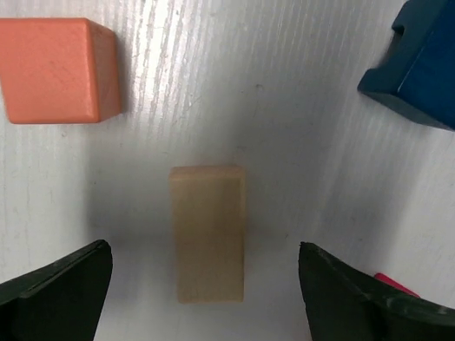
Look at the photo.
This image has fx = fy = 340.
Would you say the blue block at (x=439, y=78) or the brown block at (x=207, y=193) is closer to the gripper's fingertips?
The brown block.
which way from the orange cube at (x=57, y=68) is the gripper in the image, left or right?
Right.
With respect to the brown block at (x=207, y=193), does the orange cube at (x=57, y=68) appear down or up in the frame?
Up.
